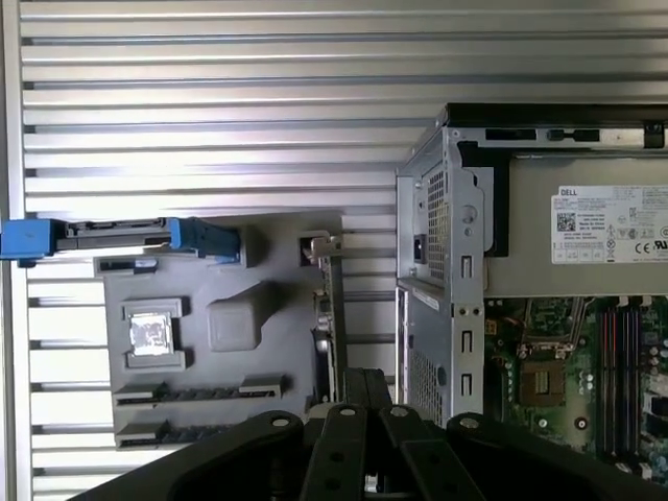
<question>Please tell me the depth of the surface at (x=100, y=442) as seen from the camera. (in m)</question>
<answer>The depth is 0.382 m.</answer>
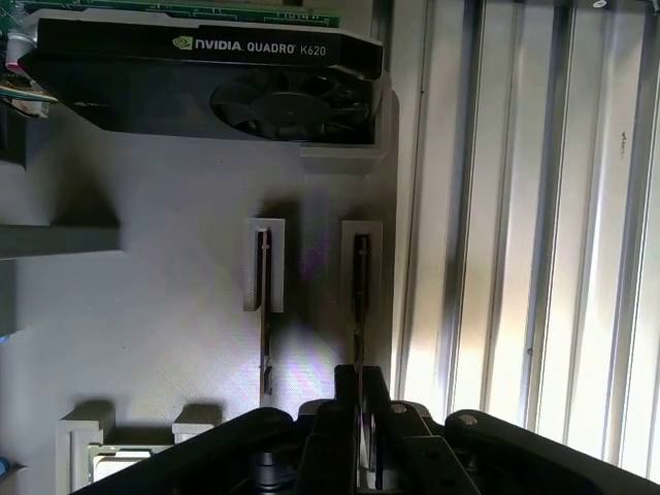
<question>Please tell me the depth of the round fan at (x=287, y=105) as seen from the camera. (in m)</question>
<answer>The depth is 0.119 m.</answer>
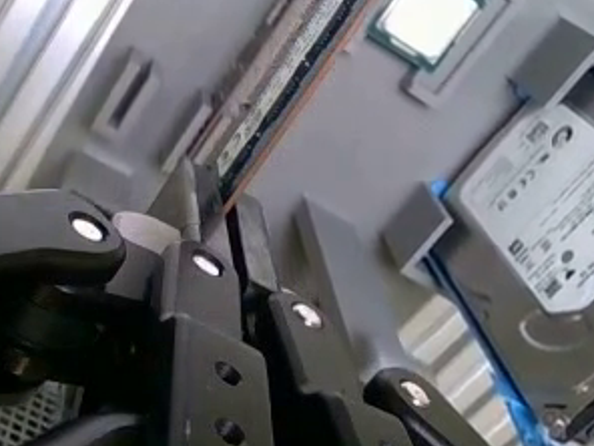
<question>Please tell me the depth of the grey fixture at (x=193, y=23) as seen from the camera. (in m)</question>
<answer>The depth is 0.342 m.</answer>
